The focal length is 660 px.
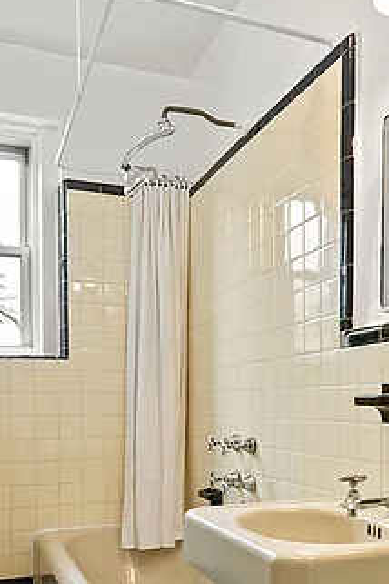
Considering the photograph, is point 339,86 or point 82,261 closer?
point 339,86

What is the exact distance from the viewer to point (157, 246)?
10.5 ft

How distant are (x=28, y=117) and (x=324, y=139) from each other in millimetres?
1734

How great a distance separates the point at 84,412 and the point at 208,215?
1111 mm

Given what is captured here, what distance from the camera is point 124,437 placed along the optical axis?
3.21 m

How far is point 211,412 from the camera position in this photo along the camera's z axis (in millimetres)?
2963

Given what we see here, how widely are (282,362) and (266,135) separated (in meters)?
0.87

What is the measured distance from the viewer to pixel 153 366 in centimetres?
311

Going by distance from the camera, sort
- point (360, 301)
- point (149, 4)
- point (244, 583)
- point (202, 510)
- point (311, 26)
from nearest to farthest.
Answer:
point (244, 583), point (202, 510), point (360, 301), point (311, 26), point (149, 4)

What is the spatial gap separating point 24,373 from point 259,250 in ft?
4.23

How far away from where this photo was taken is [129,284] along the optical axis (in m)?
3.21

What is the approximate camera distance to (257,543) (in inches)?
49.9

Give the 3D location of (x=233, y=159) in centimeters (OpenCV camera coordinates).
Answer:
(17, -55, 286)

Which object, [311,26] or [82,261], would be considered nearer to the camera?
[311,26]

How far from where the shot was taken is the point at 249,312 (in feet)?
8.52

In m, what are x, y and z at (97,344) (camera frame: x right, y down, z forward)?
(-0.47, 0.27, 3.24)

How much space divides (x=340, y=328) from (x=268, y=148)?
0.88 m

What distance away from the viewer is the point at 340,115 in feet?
6.66

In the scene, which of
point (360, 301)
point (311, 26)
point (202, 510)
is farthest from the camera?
point (311, 26)

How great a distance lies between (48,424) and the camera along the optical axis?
3.11 meters

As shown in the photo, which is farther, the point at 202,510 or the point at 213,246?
the point at 213,246

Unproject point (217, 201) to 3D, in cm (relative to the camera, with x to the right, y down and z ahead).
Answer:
(11, -40, 303)

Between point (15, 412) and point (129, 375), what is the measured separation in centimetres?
55
